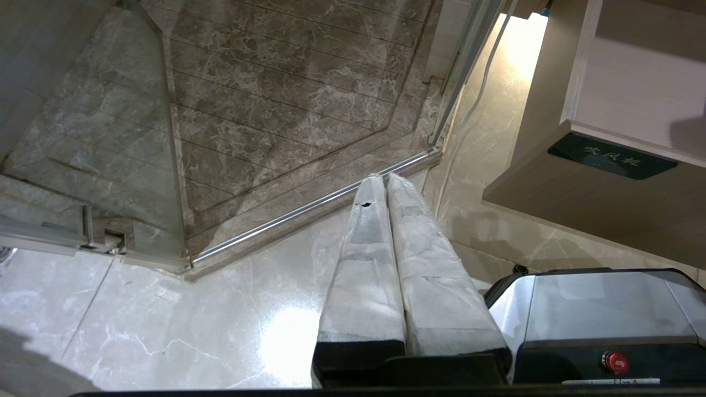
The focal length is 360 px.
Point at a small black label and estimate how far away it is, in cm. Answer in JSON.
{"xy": [612, 162], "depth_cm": 31.6}
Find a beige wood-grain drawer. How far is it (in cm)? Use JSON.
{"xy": [601, 204], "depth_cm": 40.3}
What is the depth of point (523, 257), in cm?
68.5
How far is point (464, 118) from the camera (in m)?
0.769
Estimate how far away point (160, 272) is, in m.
0.668
